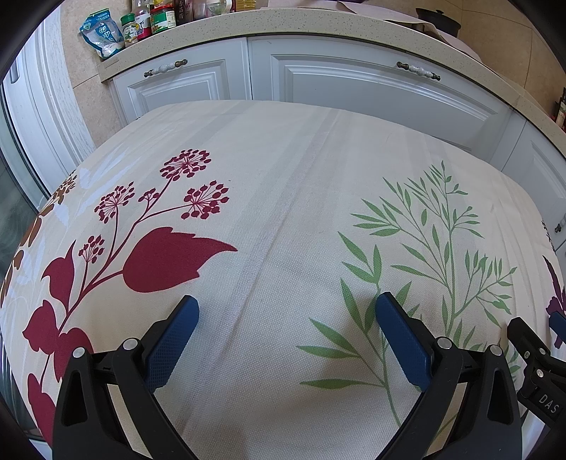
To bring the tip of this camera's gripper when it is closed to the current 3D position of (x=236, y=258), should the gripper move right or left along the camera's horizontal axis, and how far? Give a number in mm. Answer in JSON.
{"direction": "left", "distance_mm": 29}

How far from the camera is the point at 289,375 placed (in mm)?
88

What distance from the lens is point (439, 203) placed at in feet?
0.515

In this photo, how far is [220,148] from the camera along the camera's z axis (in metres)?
0.205

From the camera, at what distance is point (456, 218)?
0.480ft

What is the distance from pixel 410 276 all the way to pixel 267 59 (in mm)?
492

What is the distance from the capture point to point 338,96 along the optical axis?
419 millimetres

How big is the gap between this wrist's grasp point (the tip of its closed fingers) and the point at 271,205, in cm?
6.2

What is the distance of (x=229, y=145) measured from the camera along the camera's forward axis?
0.682ft

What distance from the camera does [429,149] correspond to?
0.213 m

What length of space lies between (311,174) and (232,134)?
0.118 metres

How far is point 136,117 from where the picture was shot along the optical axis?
42.3 cm

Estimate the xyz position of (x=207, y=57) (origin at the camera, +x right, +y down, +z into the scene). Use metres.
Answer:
(-0.175, -0.395, 0.332)

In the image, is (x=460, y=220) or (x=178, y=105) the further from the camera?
(x=178, y=105)

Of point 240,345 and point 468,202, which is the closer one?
point 240,345

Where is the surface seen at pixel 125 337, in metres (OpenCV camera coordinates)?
(-0.097, 0.061, 0.094)

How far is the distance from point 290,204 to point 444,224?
12.6 centimetres

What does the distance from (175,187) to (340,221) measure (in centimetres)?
14.0

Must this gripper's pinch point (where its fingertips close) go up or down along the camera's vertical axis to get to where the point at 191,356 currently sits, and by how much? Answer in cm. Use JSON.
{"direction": "down", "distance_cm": 2.7}

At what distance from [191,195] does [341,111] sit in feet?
0.772

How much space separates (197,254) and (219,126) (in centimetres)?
19.0

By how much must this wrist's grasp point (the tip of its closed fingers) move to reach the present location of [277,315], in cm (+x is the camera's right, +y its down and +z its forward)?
(-0.4, 0.6, -2.4)

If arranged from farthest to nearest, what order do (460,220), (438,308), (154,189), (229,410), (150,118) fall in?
(150,118), (154,189), (460,220), (438,308), (229,410)

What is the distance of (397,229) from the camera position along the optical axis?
139 mm

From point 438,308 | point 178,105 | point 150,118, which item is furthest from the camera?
point 178,105

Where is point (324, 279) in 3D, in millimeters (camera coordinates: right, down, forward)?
(22, 24, 118)
